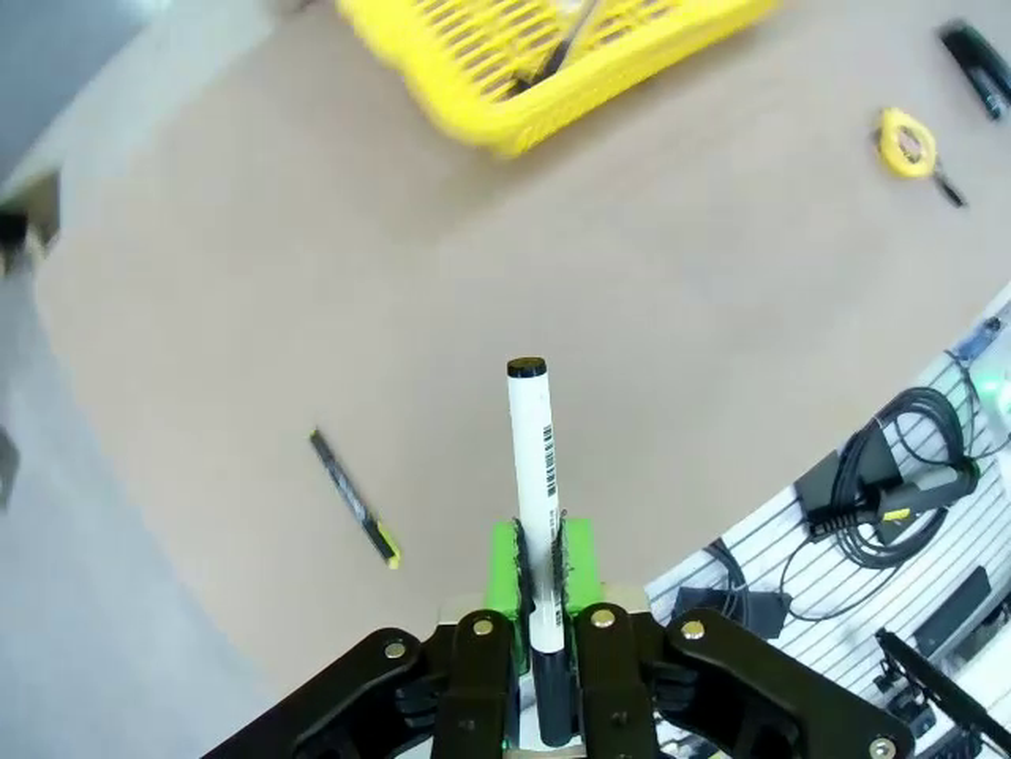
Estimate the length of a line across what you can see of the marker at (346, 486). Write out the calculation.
True span ≈ 13.5 cm
Edges: (311, 433), (398, 565)
Apparent span = sqrt((398 - 311)^2 + (565 - 433)^2) = 158 px
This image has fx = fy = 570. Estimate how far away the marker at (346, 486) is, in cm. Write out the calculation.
Distance from the camera = focal length * true span / apparent span = 570 * 13.5 / 158 = 48.7 cm
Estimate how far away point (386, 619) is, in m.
0.483
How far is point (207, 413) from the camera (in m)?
0.467
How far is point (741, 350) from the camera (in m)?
0.446
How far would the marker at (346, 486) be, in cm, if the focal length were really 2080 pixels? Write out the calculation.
Distance from the camera = focal length * true span / apparent span = 2080 * 13.5 / 158 = 177.7 cm
